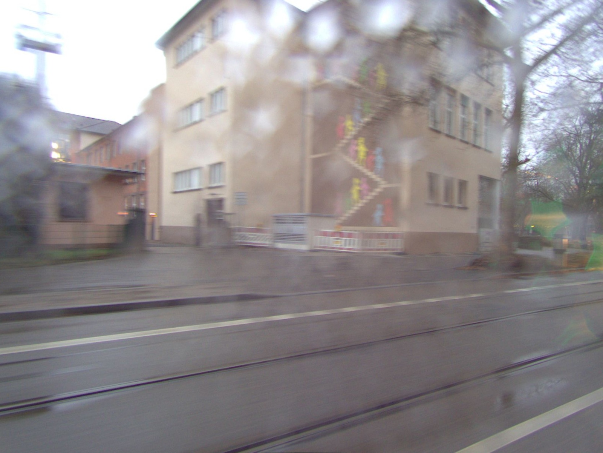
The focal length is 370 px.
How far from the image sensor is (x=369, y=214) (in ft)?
57.2

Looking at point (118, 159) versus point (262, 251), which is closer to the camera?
point (262, 251)

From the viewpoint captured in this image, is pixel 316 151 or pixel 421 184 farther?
pixel 316 151

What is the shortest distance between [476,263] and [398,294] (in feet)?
16.9

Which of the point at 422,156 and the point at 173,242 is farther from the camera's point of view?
the point at 173,242

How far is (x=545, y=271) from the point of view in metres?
13.4

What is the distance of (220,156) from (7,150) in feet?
36.8

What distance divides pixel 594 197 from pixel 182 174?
43917mm

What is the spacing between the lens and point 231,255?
64.7ft

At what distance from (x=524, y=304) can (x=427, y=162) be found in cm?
1301

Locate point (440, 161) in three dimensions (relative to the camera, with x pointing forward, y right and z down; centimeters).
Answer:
(2021, 757, -342)

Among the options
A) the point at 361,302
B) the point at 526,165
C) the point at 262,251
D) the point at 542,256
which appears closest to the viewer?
the point at 526,165

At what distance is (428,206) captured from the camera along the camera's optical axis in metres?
19.4

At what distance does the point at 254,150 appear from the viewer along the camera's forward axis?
21289 millimetres

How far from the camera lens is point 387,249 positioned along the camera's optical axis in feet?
57.8

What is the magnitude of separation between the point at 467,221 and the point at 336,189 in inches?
335

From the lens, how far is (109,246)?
13.1 m

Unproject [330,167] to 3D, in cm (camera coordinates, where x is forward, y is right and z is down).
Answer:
(2181, 171, -331)

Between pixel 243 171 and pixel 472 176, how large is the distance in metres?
14.0

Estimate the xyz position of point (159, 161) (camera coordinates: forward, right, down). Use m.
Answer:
(27.22, -10.34, -4.53)

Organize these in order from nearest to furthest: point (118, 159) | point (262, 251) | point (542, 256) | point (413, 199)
point (542, 256), point (413, 199), point (262, 251), point (118, 159)

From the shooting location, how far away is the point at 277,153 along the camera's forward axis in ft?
73.7

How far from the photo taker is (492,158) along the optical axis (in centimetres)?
2506
